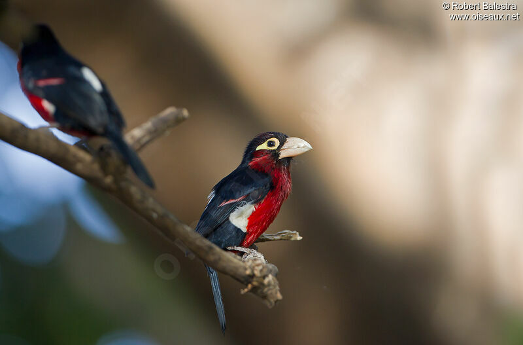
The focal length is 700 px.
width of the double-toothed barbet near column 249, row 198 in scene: 3.2 inches
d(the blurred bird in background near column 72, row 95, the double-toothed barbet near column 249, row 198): 11.8 inches
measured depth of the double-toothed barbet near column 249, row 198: 33.4 inches
